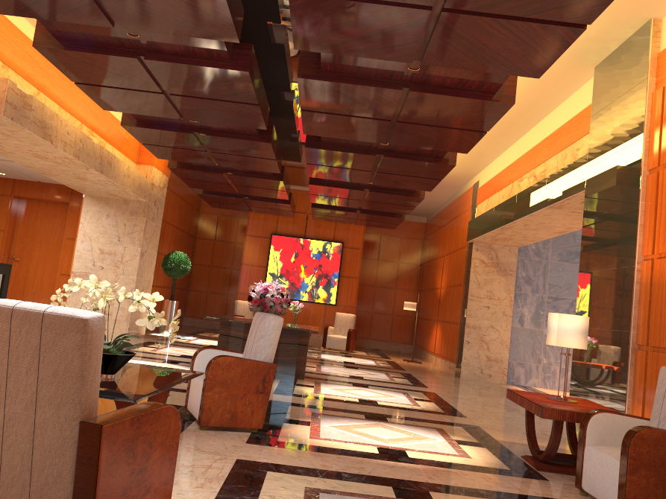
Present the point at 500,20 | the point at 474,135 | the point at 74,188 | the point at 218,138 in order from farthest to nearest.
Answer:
the point at 74,188, the point at 218,138, the point at 474,135, the point at 500,20

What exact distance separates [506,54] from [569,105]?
3.69 m

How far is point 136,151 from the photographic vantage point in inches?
522

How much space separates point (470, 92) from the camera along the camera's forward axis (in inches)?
255

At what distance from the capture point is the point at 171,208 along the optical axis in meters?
16.6

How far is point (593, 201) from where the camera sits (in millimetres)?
7190

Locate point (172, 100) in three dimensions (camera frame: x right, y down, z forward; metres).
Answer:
(-1.93, -1.80, 7.90)

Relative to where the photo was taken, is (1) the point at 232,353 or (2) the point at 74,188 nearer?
(1) the point at 232,353

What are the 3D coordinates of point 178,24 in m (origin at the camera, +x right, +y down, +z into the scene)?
(-1.30, -1.90, 5.50)

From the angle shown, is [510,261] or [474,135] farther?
[510,261]

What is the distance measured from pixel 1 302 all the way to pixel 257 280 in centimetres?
1543

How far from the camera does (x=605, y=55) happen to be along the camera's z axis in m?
7.23

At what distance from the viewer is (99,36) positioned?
6234 millimetres

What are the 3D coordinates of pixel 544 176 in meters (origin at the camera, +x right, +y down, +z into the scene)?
(2.97, -1.04, 9.30)

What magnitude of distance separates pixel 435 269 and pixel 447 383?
5.92 meters

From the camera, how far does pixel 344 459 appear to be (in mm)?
4893

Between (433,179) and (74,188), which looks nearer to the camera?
(433,179)

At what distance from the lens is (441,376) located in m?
13.1

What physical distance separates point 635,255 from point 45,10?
5.64 meters

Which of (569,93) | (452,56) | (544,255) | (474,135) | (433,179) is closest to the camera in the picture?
(452,56)

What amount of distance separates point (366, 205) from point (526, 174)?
4402 mm

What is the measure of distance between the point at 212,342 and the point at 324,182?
4.66m

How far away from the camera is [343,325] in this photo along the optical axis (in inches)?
681
